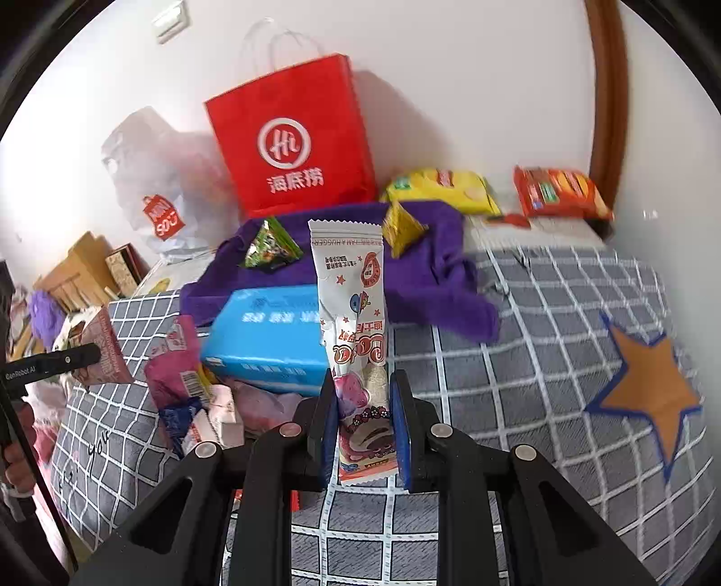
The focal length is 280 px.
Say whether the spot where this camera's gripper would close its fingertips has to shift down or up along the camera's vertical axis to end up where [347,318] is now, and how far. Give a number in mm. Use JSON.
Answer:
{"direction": "up", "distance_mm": 33}

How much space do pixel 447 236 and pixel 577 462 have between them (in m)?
0.27

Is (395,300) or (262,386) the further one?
(395,300)

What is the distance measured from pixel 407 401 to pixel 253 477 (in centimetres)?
5.7

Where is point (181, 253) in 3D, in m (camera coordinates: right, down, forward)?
(-0.372, -0.108, 0.464)

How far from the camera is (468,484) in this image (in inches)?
2.12

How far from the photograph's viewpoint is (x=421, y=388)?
21.7 cm

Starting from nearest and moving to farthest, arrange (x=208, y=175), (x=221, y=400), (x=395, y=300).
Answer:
(x=221, y=400) → (x=395, y=300) → (x=208, y=175)

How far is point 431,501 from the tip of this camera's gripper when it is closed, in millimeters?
105

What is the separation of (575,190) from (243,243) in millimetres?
576

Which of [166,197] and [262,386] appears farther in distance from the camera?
[166,197]

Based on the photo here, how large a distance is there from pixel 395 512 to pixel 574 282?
0.30 metres

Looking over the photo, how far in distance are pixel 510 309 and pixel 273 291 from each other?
0.23 metres

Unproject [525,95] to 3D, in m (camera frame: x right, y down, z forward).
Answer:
(0.278, -0.369, 0.319)

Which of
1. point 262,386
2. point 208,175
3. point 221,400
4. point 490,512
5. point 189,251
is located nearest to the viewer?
point 490,512

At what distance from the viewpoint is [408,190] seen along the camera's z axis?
0.40 metres

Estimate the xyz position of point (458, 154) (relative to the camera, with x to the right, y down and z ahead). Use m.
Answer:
(0.166, -0.275, 0.430)

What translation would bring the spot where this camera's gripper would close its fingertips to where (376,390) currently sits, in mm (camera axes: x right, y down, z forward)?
(3, -5, -25)

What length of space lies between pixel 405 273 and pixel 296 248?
15.5cm

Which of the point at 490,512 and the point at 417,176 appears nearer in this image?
the point at 490,512

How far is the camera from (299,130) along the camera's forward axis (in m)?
0.33

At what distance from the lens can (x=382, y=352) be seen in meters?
0.10

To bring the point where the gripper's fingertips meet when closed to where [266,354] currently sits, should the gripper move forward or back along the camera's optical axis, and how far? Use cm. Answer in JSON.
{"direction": "forward", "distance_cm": 6.8}

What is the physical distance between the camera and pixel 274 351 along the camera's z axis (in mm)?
198

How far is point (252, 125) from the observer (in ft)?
1.06

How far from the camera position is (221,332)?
221mm

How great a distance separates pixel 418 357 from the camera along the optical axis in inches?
9.41
